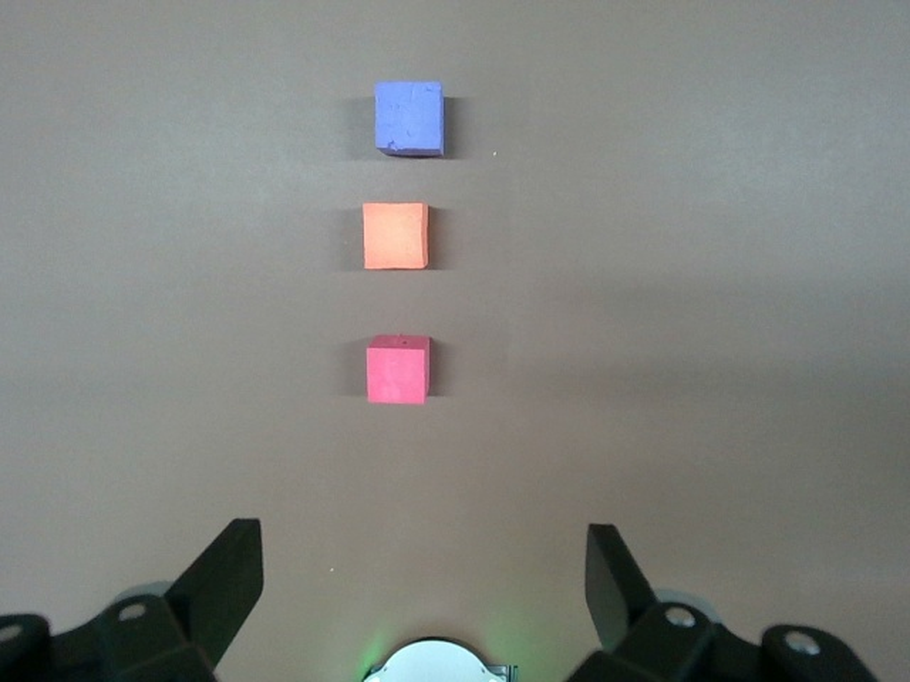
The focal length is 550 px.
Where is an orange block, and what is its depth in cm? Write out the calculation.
Pixel: (393, 226)
Edges: (395, 203), (395, 267)
Size in pixels = 267 − 203 = 64 px
Actual size ≈ 6.1 cm
Distance from the camera = focal length × actual size / size in pixels = 550 × 6.1 / 64 = 52.4 cm
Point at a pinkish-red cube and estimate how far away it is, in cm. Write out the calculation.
Pixel: (395, 358)
Edges: (367, 369), (428, 369)
Size in pixels = 428 − 367 = 61 px
Actual size ≈ 6.3 cm
Distance from the camera = focal length × actual size / size in pixels = 550 × 6.3 / 61 = 56.8 cm
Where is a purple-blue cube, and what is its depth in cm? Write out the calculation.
Pixel: (408, 107)
Edges: (409, 83), (409, 155)
Size in pixels = 155 − 83 = 72 px
Actual size ≈ 6.4 cm
Distance from the camera = focal length × actual size / size in pixels = 550 × 6.4 / 72 = 48.9 cm
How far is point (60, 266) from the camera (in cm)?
60.6
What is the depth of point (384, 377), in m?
0.570
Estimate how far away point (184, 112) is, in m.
0.567
